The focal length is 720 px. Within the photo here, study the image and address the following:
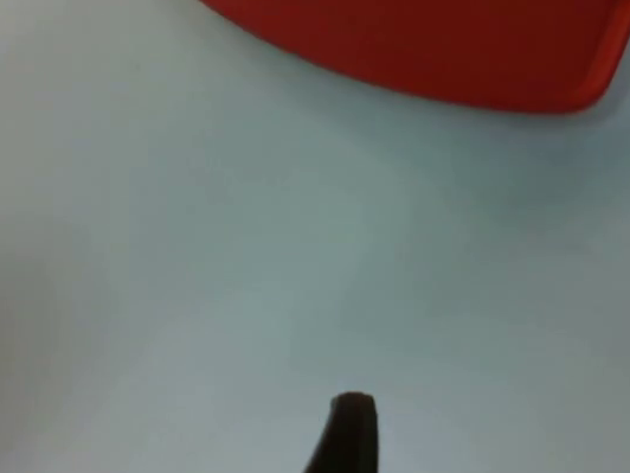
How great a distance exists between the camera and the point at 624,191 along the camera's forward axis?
0.36 m

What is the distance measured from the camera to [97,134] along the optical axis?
1.303 feet

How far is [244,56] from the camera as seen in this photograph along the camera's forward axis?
39.7 centimetres

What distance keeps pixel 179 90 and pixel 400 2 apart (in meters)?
0.13

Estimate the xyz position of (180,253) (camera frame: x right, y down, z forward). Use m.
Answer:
(-0.070, 0.009, 0.379)

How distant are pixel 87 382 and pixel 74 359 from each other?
14 mm

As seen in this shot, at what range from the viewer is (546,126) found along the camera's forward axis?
1.218ft

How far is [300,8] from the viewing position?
0.39 meters

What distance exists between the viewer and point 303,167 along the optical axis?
38.1cm

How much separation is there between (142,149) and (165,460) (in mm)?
162

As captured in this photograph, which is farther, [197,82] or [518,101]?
[197,82]

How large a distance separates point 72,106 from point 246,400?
0.611 feet

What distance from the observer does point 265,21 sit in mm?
377

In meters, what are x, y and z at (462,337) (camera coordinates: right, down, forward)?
(0.073, 0.050, 0.355)

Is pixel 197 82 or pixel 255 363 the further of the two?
pixel 197 82

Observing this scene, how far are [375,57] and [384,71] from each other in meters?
0.01

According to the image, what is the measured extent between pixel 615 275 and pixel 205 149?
0.22m

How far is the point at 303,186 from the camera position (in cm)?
37.9

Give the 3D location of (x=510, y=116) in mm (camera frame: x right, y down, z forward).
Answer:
(102, -62, 374)

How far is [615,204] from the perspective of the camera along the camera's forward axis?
0.36 m
